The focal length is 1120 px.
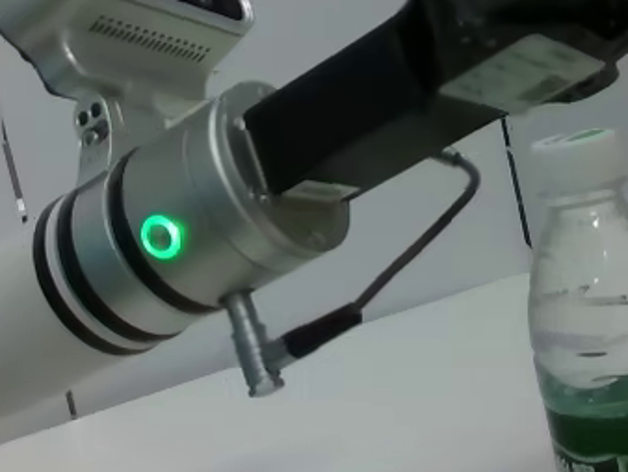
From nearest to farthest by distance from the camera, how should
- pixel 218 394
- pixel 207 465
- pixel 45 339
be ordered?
pixel 45 339, pixel 207 465, pixel 218 394

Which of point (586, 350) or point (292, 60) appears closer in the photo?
point (586, 350)

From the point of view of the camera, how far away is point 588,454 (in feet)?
1.323

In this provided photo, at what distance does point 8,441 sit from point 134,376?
105mm

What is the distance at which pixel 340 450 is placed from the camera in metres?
0.658

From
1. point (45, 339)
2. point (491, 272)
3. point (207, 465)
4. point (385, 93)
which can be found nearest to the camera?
point (385, 93)

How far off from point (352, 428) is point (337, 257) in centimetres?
25.5

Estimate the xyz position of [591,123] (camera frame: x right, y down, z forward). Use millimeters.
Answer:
(213, -86, 854)

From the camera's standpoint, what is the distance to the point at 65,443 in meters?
0.795

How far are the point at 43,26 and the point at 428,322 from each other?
0.569m

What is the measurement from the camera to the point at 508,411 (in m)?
0.663

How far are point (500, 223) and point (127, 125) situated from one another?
0.628 meters

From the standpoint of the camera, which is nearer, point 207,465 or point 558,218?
point 558,218

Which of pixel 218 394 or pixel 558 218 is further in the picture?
pixel 218 394

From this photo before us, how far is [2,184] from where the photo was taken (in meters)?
0.842

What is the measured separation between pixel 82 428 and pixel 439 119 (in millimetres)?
570

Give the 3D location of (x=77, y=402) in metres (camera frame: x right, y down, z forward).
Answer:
(-0.180, 0.126, 0.875)

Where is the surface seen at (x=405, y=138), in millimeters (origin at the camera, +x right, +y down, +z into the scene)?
(26, -28, 321)

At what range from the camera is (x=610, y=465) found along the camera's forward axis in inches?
15.71

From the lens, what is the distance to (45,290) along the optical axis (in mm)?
368

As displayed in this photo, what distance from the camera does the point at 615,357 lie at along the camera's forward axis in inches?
15.43

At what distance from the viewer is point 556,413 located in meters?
0.411

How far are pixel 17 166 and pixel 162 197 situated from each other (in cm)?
53.4
